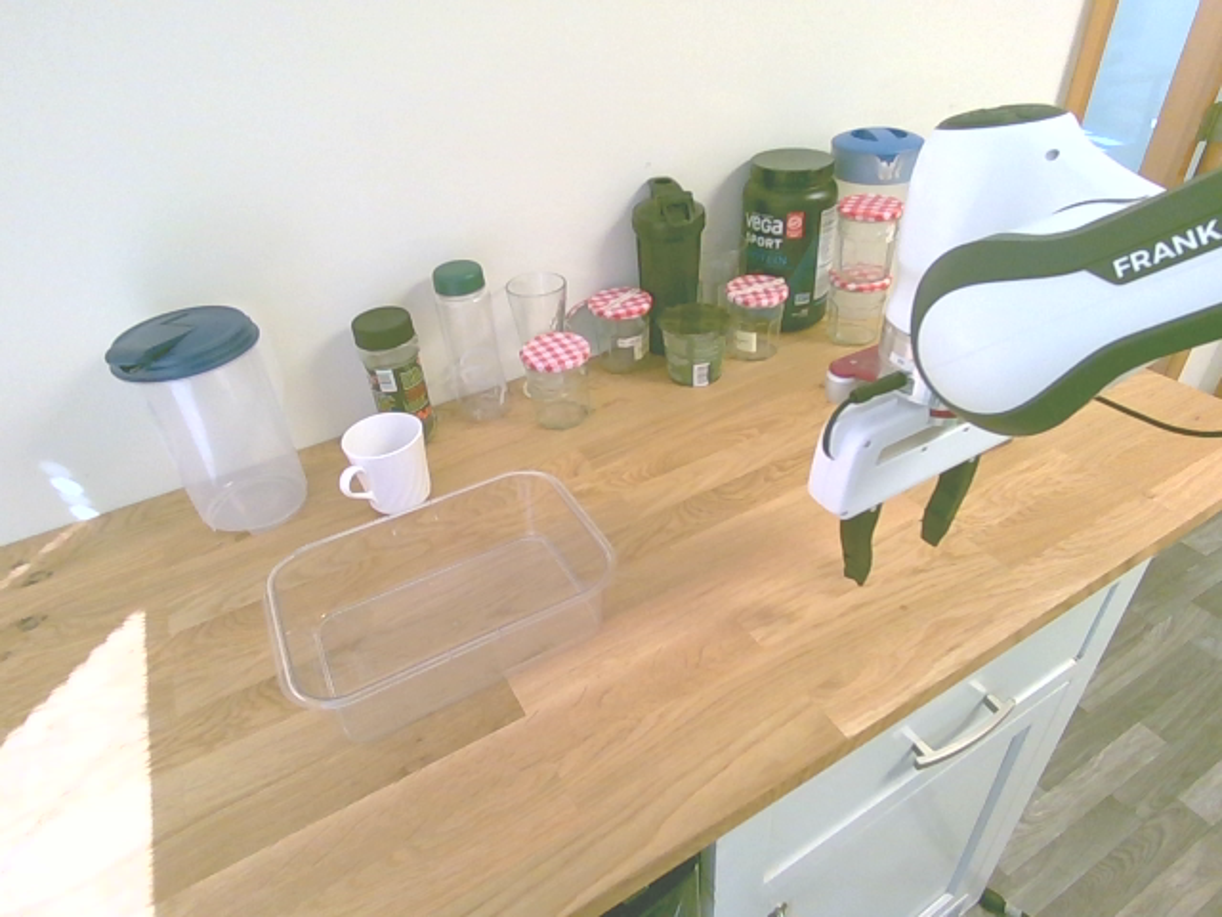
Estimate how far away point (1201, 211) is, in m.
0.28
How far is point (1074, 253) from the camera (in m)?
0.32
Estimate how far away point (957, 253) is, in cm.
37.2
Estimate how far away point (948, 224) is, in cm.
44.0
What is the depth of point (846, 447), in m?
0.50
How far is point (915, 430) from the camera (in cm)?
52.5
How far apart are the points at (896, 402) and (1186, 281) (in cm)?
22.3
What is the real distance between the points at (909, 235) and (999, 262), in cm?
12.9
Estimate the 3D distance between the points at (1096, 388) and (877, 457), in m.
0.19
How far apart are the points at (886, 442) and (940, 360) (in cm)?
14.5
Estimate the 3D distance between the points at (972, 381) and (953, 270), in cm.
5.5
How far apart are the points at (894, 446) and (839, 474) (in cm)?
4.7
